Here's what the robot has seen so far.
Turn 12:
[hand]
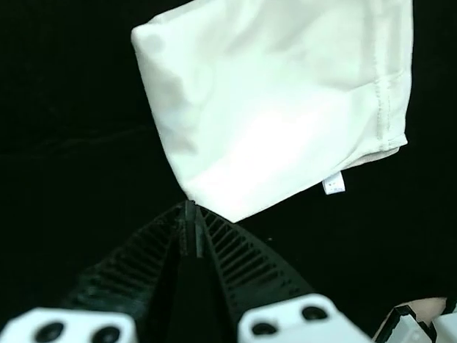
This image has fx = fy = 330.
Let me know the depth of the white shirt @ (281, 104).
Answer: 0.236 meters.
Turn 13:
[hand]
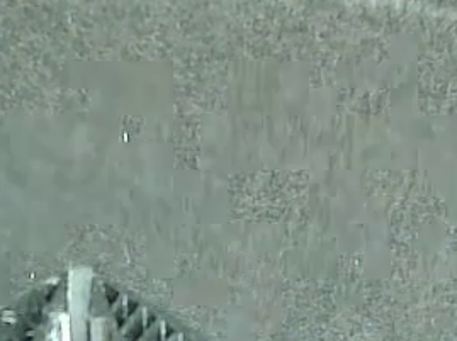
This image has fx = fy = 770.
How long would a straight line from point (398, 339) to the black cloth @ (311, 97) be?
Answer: 0.082 meters.
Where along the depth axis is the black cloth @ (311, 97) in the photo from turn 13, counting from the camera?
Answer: 0.209 meters.
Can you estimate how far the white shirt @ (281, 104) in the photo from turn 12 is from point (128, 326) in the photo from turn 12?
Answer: 0.192 meters.
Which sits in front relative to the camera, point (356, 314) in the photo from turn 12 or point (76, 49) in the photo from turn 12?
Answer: Point (76, 49) in the photo from turn 12.
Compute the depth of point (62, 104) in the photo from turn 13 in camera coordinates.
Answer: 0.191 meters.
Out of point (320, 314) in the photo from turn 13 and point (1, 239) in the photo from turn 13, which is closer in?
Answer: Point (1, 239) in the photo from turn 13.
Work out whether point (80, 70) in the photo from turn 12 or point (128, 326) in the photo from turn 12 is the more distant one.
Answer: Point (80, 70) in the photo from turn 12.
